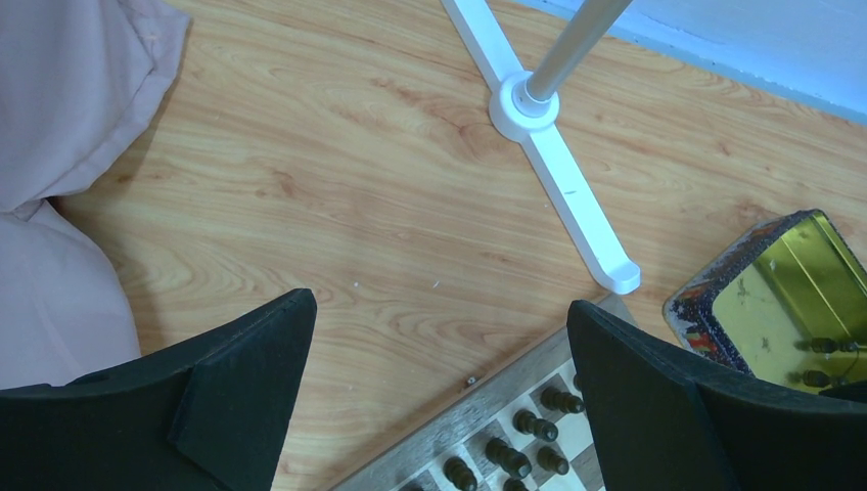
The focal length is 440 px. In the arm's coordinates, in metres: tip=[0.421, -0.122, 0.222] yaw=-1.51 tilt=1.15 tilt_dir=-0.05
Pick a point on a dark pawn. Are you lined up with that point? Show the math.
Dark pawn: at (531, 425)
Spot straight below the gripper: (378, 340)
Gap right in the image ≈ 0.105 m
Gap up in the image ≈ -0.057 m
Image right, in the arm's axes = (cos(yaw), sin(yaw)) = (cos(-1.51), sin(-1.51)) = (0.061, -0.998)
Image up, in the arm's axes = (-sin(yaw), cos(yaw)) = (0.998, 0.061)
Move = gap right × image right + gap up × image up = 0.105 × (0.061, -0.998) + (-0.057) × (0.998, 0.061) = (-0.050, -0.108) m
New position = tip + move = (0.421, -0.122) + (-0.050, -0.108) = (0.371, -0.230) m
Distance to move = √((-0.050)² + (-0.108)²) = 0.119 m
Lined up (within 0.02 m)? 0.119 ≥ 0.02, so no
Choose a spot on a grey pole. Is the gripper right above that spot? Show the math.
Grey pole: at (569, 40)
Spot straight below the gripper: (378, 340)
Gap right in the image ≈ 0.108 m
Gap up in the image ≈ 0.199 m
Image right, in the arm's axes = (cos(yaw), sin(yaw)) = (cos(-1.51), sin(-1.51)) = (0.061, -0.998)
Image up, in the arm's axes = (-sin(yaw), cos(yaw)) = (0.998, 0.061)
Move = gap right × image right + gap up × image up = 0.108 × (0.061, -0.998) + 0.199 × (0.998, 0.061) = (0.205, -0.096) m
New position = tip + move = (0.421, -0.122) + (0.205, -0.096) = (0.626, -0.218) m
Distance to move = √(0.205² + (-0.096)²) = 0.226 m
Lined up (within 0.02 m)? 0.226 ≥ 0.02, so no
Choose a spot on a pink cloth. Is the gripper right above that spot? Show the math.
Pink cloth: at (88, 50)
Spot straight below the gripper: (378, 340)
Gap right in the image ≈ -0.208 m
Gap up in the image ≈ 0.180 m
Image right, in the arm's axes = (cos(yaw), sin(yaw)) = (cos(-1.51), sin(-1.51)) = (0.061, -0.998)
Image up, in the arm's axes = (-sin(yaw), cos(yaw)) = (0.998, 0.061)
Move = gap right × image right + gap up × image up = -0.208 × (0.061, -0.998) + 0.180 × (0.998, 0.061) = (0.167, 0.219) m
New position = tip + move = (0.421, -0.122) + (0.167, 0.219) = (0.588, 0.097) m
Distance to move = √(0.167² + 0.219²) = 0.275 m
Lined up (within 0.02 m)? 0.275 ≥ 0.02, so no
